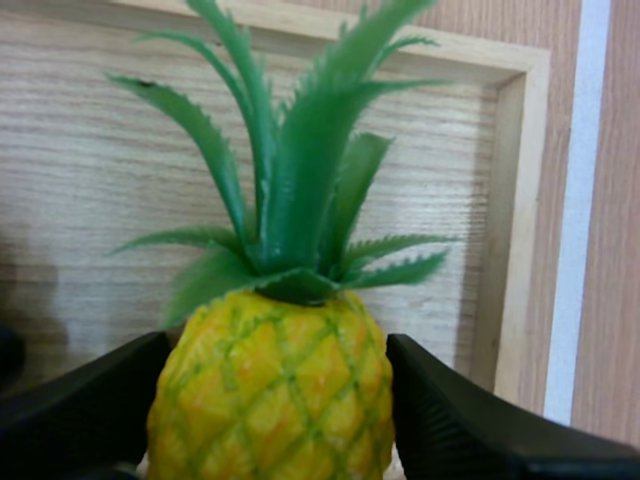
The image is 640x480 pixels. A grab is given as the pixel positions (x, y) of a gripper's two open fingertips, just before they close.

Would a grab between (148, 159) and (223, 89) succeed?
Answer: Yes

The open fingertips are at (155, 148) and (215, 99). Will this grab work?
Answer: Yes

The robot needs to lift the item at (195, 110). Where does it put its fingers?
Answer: [[168, 168], [221, 109]]

